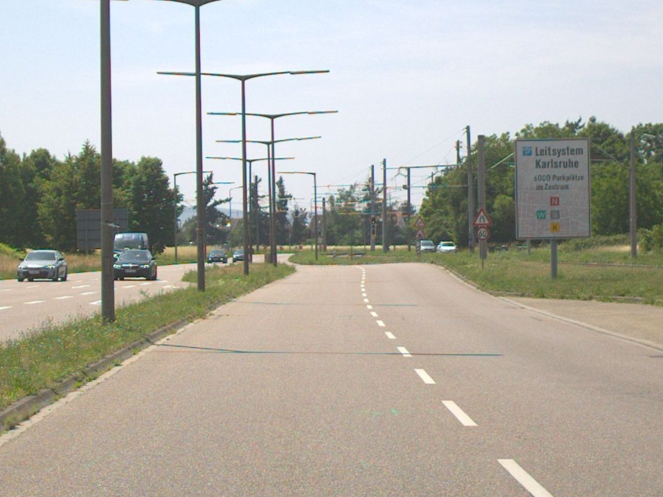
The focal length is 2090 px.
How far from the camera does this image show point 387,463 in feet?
49.2

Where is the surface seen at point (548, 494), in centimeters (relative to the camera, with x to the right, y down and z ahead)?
(136, 154, 1314)

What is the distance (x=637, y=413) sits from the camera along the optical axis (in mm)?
20221

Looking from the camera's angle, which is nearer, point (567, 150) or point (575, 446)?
point (575, 446)

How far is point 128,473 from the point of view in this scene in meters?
14.2

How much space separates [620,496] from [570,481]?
84 centimetres

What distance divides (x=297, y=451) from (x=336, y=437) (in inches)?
48.4

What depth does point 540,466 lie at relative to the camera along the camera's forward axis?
49.3 feet

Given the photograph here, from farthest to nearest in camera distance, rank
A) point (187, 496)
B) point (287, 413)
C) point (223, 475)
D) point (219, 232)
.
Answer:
point (219, 232) → point (287, 413) → point (223, 475) → point (187, 496)

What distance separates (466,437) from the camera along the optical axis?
17343 millimetres

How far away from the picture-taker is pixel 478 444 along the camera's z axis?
652 inches

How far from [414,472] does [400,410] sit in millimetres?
5679

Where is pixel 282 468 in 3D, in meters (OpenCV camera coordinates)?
(-0.34, 1.53, 14.57)

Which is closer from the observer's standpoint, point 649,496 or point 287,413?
point 649,496

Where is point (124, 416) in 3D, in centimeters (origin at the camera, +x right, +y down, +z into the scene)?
(-189, 152, 1898)

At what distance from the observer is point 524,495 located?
13.1 m

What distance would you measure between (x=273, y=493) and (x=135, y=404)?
7800 mm

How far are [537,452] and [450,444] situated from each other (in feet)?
2.78

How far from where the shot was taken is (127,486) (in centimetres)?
1336

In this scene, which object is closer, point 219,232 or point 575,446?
point 575,446

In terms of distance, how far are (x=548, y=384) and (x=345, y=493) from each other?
460 inches

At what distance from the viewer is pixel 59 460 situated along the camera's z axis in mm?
14933

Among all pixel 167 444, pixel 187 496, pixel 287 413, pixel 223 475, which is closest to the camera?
pixel 187 496
